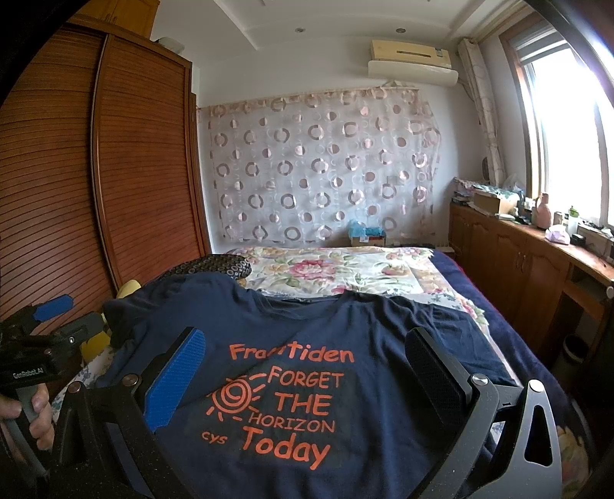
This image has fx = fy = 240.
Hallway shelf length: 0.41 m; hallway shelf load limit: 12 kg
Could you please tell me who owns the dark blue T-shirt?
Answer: Sorry, the photo can't show that.
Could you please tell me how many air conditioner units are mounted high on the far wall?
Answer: Just one.
Which of the spot at (330, 252) and the floral cover seen at (345, 269) is at the front, depth-wise?
Answer: The floral cover seen at (345, 269).
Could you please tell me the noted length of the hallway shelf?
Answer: 0.41 m
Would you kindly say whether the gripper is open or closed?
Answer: The gripper is open, with its two jaws spread well apart.
